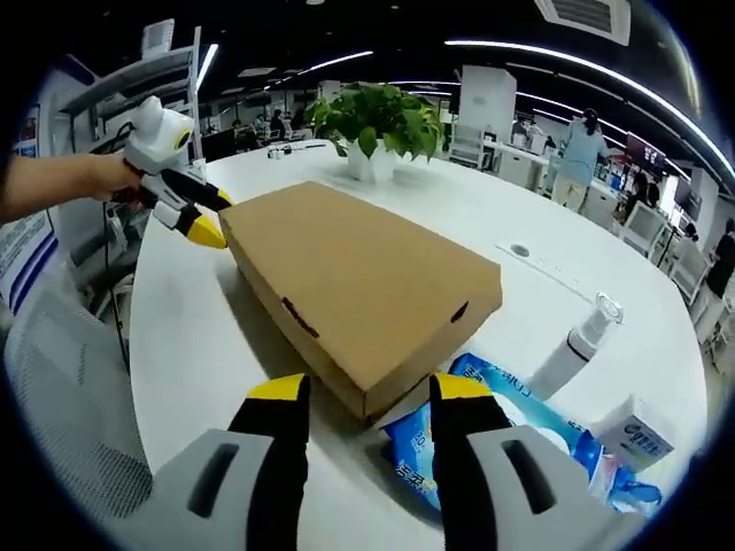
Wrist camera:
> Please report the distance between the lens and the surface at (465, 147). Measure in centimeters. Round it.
275 centimeters
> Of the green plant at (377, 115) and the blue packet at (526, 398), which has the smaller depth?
The blue packet
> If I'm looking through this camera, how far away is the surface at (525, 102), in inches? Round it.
158 inches
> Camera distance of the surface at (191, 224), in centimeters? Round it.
21 centimeters
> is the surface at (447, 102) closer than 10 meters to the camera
Yes
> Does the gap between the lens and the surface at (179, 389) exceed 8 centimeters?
Yes
